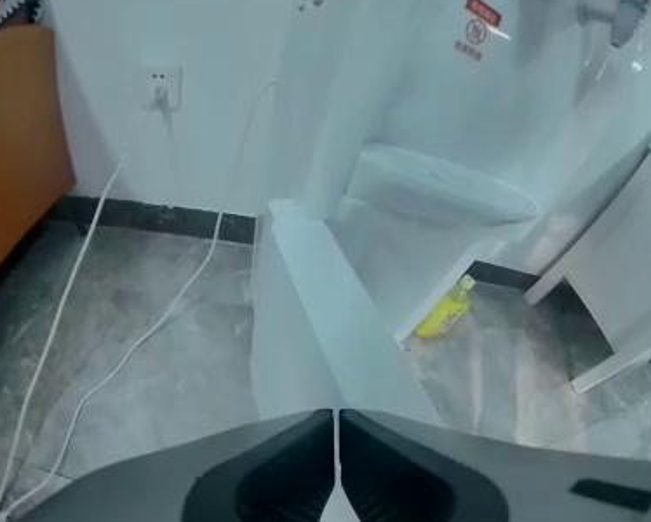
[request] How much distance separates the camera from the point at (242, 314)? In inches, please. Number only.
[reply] 21.9
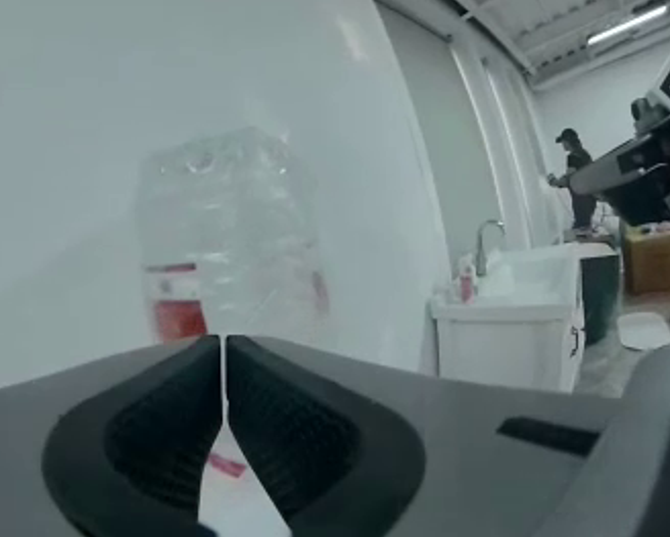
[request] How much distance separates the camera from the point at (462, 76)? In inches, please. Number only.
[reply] 80.9
